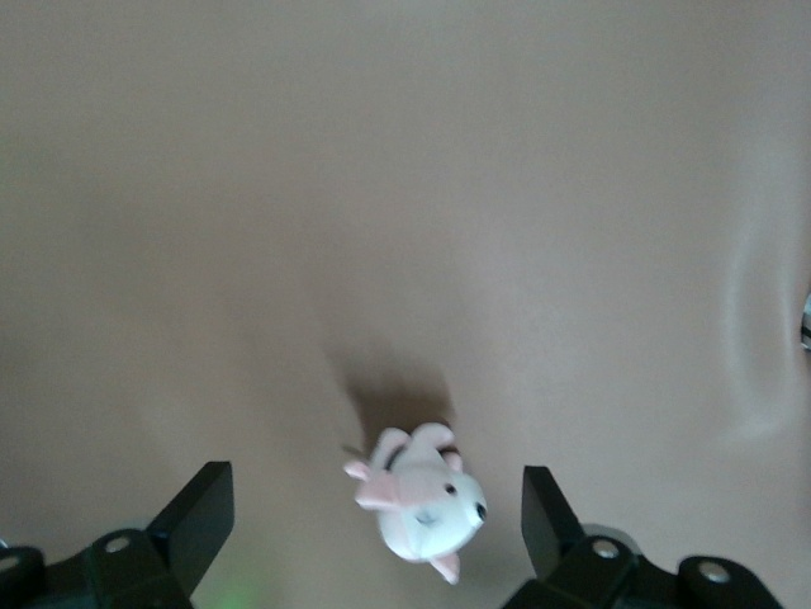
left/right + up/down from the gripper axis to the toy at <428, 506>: Right 0.029 metres / down 0.157 metres
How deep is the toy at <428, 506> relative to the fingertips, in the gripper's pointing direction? Approx. 0.302 metres
